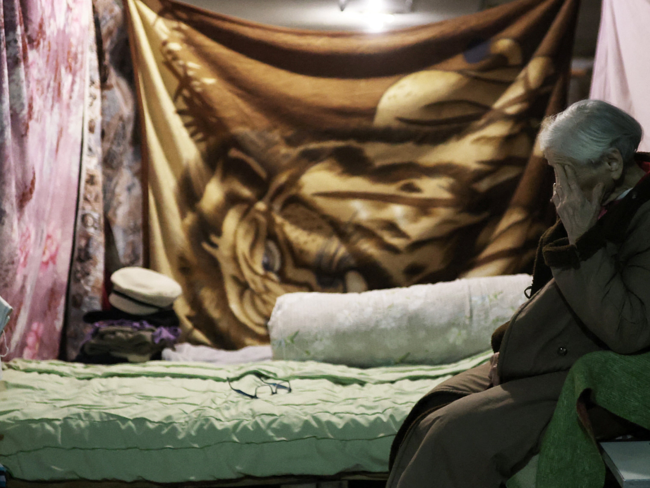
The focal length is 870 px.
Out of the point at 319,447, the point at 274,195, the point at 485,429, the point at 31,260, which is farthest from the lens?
the point at 274,195

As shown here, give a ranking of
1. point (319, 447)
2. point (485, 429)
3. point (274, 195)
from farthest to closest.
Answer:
point (274, 195), point (319, 447), point (485, 429)

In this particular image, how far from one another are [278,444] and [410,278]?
1456 mm

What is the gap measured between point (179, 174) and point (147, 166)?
0.15 metres

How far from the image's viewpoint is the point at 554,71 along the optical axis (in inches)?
153

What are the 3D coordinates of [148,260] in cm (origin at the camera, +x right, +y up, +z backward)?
(-80, -8, -409)

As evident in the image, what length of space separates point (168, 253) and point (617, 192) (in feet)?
7.83

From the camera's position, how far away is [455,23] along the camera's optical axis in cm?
397

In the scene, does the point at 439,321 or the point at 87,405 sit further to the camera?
the point at 439,321

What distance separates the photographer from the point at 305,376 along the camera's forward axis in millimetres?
3207

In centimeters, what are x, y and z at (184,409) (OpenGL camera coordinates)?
(-44, -52, -278)

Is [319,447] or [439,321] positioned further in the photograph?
[439,321]

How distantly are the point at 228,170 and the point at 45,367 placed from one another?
121cm

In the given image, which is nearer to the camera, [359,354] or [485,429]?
[485,429]

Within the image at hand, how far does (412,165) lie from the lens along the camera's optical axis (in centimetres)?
397

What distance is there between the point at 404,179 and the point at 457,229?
0.33 m

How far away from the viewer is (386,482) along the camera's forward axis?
8.64 feet

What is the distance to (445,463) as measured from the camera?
2.14 m

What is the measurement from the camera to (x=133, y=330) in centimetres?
361

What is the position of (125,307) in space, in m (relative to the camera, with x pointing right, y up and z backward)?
(-0.83, -0.27, -3.78)

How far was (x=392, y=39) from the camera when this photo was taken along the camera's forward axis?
13.2ft

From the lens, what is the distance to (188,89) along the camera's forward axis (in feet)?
13.3

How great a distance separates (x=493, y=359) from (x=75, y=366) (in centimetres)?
166
